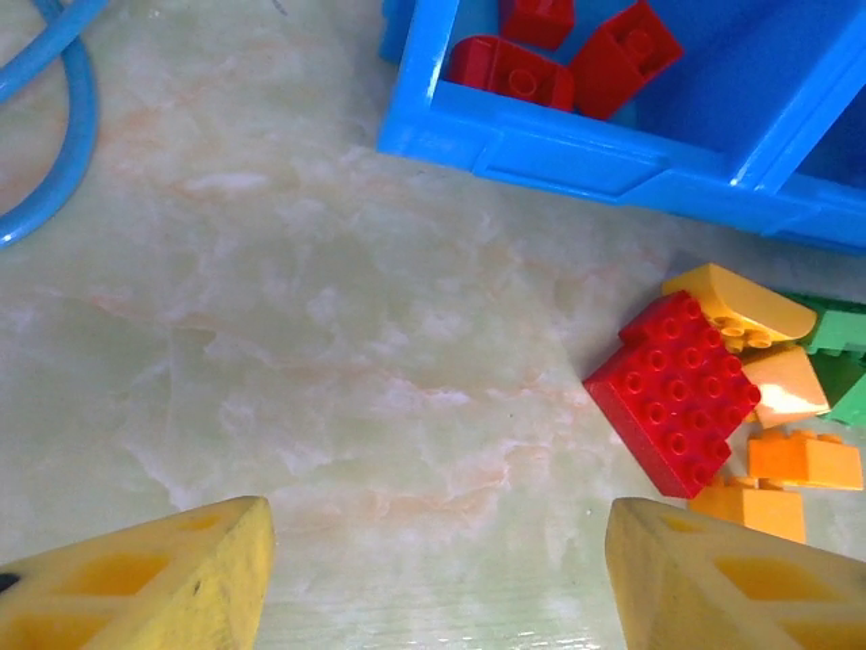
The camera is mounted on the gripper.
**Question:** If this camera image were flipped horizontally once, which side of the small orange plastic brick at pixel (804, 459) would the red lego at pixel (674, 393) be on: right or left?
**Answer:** right

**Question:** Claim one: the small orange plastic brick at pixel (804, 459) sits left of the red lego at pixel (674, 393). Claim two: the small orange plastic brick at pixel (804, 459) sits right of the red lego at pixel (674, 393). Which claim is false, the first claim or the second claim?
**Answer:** the first claim

